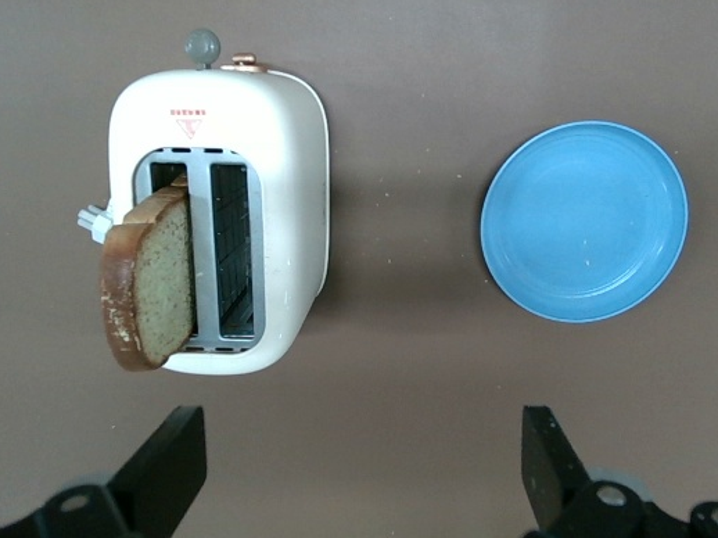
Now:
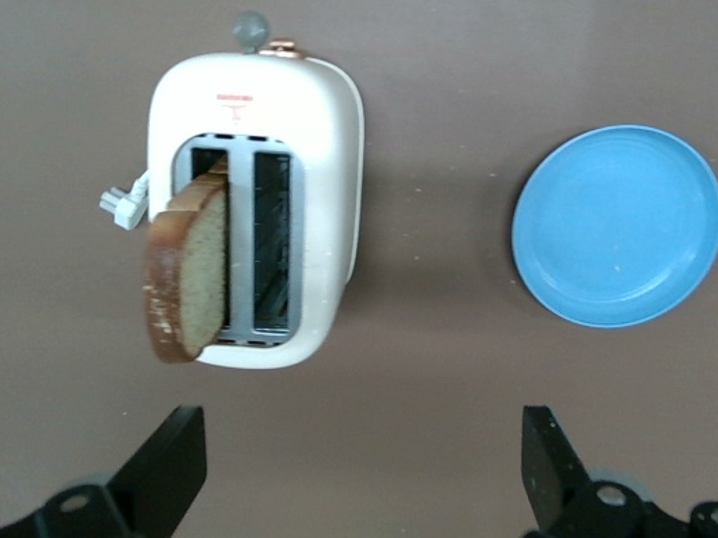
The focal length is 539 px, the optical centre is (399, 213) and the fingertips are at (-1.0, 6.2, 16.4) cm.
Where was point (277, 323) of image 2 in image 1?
[245, 330]
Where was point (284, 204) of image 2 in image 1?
[247, 213]
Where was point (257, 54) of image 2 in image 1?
[212, 70]
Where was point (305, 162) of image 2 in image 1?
[260, 172]
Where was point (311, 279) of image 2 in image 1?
[272, 285]
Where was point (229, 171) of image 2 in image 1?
[188, 183]
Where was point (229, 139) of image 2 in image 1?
[186, 152]
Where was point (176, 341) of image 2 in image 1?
[137, 349]
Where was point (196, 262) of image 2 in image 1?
[155, 272]
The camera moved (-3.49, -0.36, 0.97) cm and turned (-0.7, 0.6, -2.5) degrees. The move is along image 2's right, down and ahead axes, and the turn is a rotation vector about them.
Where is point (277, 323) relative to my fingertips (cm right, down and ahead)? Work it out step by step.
Match in image 1: (245, 330)
Lens distortion: small
With the camera's turn undone = (245, 330) rotated by (0.7, -0.6, 2.5) degrees = (234, 317)
Shift in x = 234 - 277 = -43 px
Pixels from centre = 234 - 399 = -165 px
Depth = (focal length * move right - pixels from centre * move ahead) / shift = (539 * (-3.49) - (-165) * 0.97) / (-43) = (-1881.11 - (-160.05)) / (-43) = -1721.06 / (-43) = 40.0 cm
Right of the camera = (x - centre x) * depth / focal length = (277 - 399) * 40.0 / 539 = -9.1 cm
Down from the camera = (y - centre y) * depth / focal length = (323 - 213) * 40.0 / 539 = 8.2 cm
From the fingertips = (right, down, depth) - fingertips = (-9.1, 8.2, 40.0) - (-1.0, 6.2, 16.4) = (-8.1, 2.0, 23.6) cm
If I closed now, would that point be between the fingertips? no
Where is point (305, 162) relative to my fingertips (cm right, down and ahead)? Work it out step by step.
Match in image 1: (260, 172)
Lens distortion: small
With the camera's turn undone = (260, 172) rotated by (0.7, -0.6, 2.5) degrees = (256, 159)
Shift in x = 256 - 305 = -49 px
Pixels from centre = 256 - 399 = -143 px
Depth = (focal length * move right - pixels from centre * move ahead) / shift = (539 * (-3.49) - (-143) * 0.97) / (-49) = (-1881.11 - (-138.71)) / (-49) = -1742.4 / (-49) = 35.6 cm
Right of the camera = (x - centre x) * depth / focal length = (305 - 399) * 35.6 / 539 = -6.2 cm
Down from the camera = (y - centre y) * depth / focal length = (162 - 213) * 35.6 / 539 = -3.4 cm
From the fingertips = (right, down, depth) - fingertips = (-6.2, -3.4, 35.6) - (-1.0, 6.2, 16.4) = (-5.2, -9.6, 19.2) cm
If I closed now, would that point be between the fingertips? no
